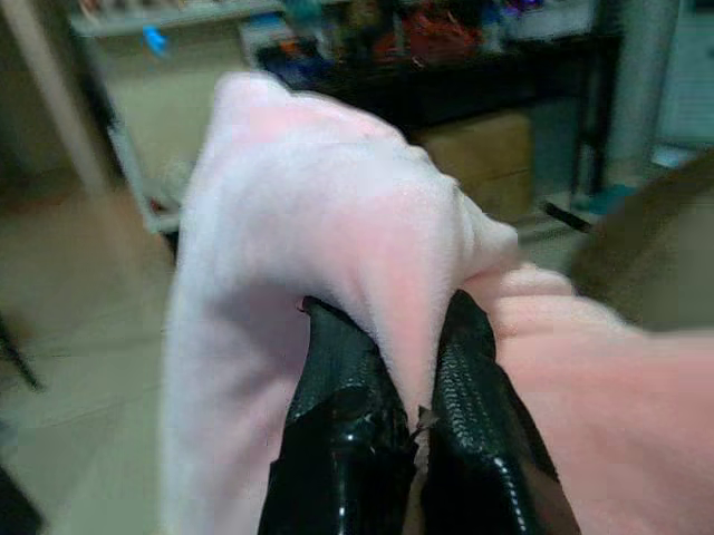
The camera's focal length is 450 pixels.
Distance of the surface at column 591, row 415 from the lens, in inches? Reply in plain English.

The surface at column 591, row 415 sits 3.4 inches from the camera.

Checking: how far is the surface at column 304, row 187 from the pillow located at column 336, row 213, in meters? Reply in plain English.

Between the surface at column 304, row 187 and the pillow located at column 336, row 213, the distance is 0.015 meters.

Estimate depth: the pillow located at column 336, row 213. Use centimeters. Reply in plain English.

The camera is separated from the pillow located at column 336, row 213 by 7.9 centimeters.

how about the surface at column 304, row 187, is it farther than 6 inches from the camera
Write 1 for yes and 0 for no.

0

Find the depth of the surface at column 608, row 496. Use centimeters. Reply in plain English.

Looking through the camera, the surface at column 608, row 496 is about 8.0 centimeters away.

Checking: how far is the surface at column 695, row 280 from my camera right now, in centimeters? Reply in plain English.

The surface at column 695, row 280 appears at a camera distance of 44.8 centimeters.

